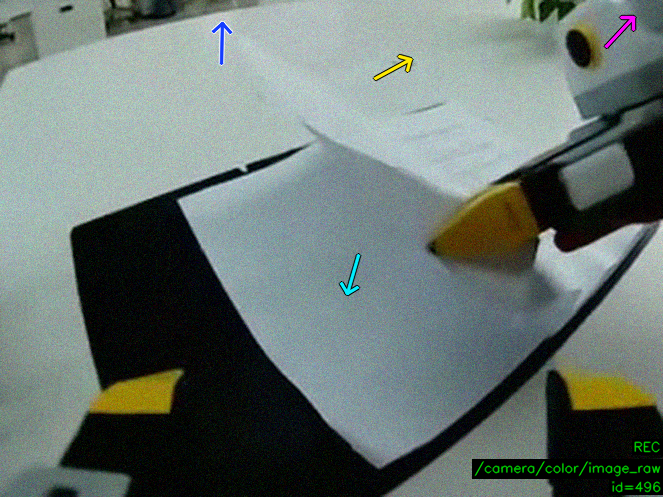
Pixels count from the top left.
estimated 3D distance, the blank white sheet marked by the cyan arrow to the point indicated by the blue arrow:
83.6cm
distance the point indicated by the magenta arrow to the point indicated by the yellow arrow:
56.6cm
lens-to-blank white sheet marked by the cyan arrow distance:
30.3cm
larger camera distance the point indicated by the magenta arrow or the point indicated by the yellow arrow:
The point indicated by the yellow arrow
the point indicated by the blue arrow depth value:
87.4cm
